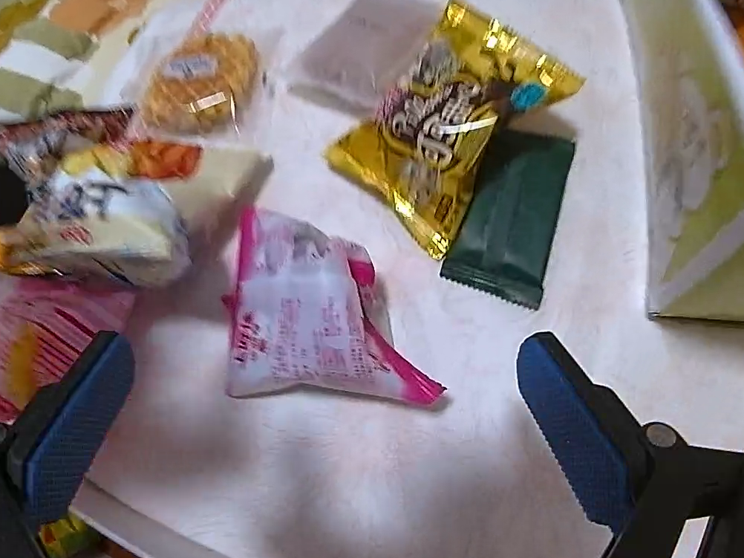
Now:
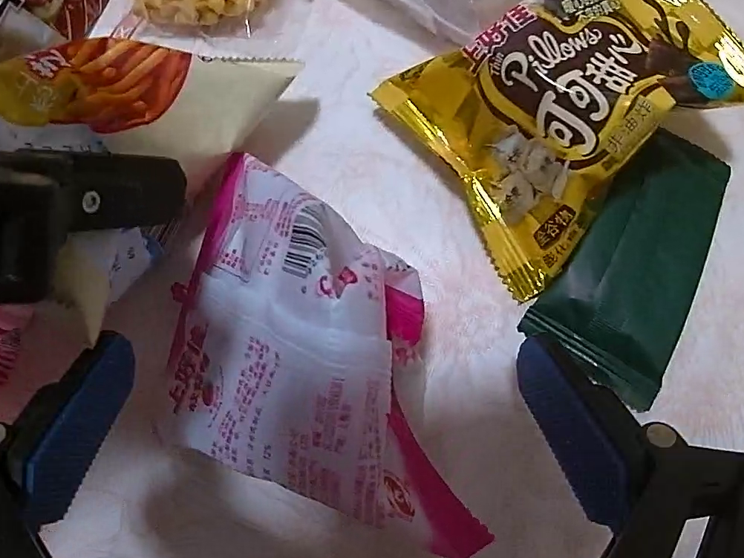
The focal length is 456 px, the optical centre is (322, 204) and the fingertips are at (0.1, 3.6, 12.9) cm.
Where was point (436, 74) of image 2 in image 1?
[358, 136]
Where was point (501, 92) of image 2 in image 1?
[395, 139]
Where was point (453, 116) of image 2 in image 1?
[374, 159]
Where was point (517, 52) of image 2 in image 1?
[400, 114]
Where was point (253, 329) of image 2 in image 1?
[281, 293]
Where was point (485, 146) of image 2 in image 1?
[396, 172]
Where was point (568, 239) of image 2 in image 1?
[454, 214]
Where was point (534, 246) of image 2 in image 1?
[436, 223]
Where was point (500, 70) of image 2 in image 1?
[391, 127]
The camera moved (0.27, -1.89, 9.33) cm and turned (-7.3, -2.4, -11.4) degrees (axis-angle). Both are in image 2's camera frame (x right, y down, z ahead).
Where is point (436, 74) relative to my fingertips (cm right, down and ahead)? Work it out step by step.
Same point in image 1: (358, 136)
Lens distortion: too large to triangulate
Estimated depth ≈ 13.9 cm
Right of the camera ≈ 3.7 cm
Down from the camera ≈ -4.2 cm
From the fingertips = (right, down, depth) − fingertips = (3.7, -4.2, 13.9) − (0.1, 3.6, 12.9) = (3.6, -7.8, 1.0) cm
Would closing now pinch that exact spot? no
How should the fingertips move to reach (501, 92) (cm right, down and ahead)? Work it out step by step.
Same point in image 1: (395, 139)
Lens distortion: too large to triangulate
Estimated depth ≈ 12.1 cm
Right of the camera ≈ 5.1 cm
Down from the camera ≈ -3.2 cm
From the fingertips = (right, down, depth) − fingertips = (5.1, -3.2, 12.1) − (0.1, 3.6, 12.9) = (5.0, -6.8, -0.8) cm
Would closing now pinch that exact spot? no
